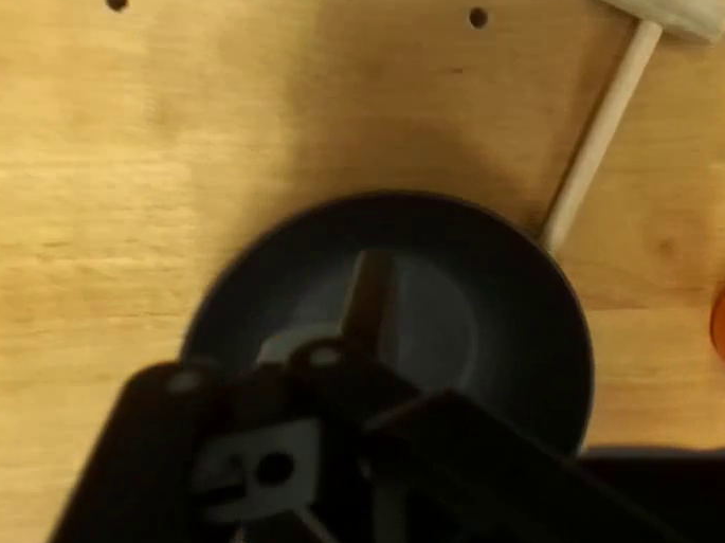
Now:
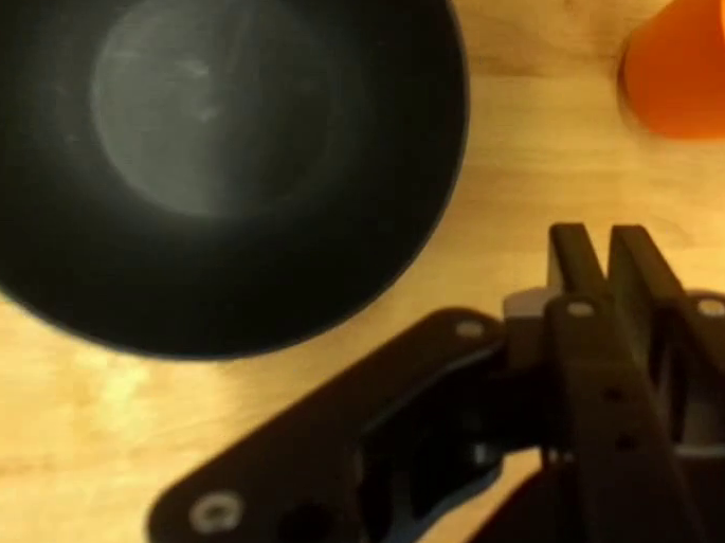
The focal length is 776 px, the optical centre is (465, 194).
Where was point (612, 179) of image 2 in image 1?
[698, 386]
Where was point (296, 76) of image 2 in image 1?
[445, 321]
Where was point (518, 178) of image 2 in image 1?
[620, 389]
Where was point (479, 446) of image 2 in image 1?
on the gripper
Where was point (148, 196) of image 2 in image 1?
hidden
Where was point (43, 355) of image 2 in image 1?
hidden
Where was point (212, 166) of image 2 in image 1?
hidden
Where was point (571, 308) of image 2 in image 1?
on the gripper
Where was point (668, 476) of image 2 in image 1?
on the gripper
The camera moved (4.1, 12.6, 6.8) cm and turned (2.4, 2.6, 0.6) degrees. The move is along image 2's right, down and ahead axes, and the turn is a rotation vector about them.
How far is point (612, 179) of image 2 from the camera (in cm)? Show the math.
In image 1: (698, 386)
Lens distortion: small
Corrected for the turn = (698, 386) rotated by (-2.4, -2.6, -0.6) degrees = (665, 416)
Shift in y = 416 - 179 = 237 px
Pixels from centre = 416 - 194 = 222 px
Depth = (focal length × move down - pixels from centre × move ahead) / shift = (776 × 12.6 - 222 × 6.8) / 237 = (9777.6 - 1509.6) / 237 = 8268 / 237 = 34.9 cm
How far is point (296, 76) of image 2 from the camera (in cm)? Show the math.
In image 1: (445, 321)
Lens distortion: small
Corrected for the turn = (445, 321) rotated by (-2.4, -2.6, -0.6) degrees = (411, 355)
Shift in y = 355 - 76 = 279 px
Pixels from centre = 355 - 194 = 161 px
Depth = (focal length × move down - pixels from centre × move ahead) / shift = (776 × 12.6 - 161 × 6.8) / 279 = (9777.6 - 1094.8) / 279 = 8682.8 / 279 = 31.1 cm
